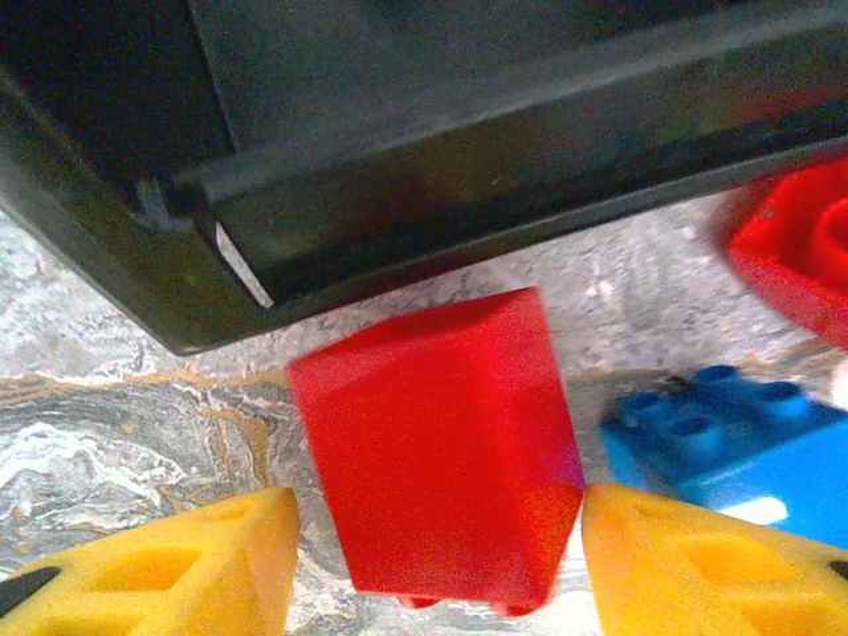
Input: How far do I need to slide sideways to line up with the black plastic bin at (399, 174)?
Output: left by 0.5 cm
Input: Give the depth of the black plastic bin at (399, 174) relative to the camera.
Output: 6.2 cm
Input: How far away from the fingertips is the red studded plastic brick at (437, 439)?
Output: 2.5 cm
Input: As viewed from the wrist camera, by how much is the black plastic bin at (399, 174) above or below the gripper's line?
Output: up by 6.1 cm
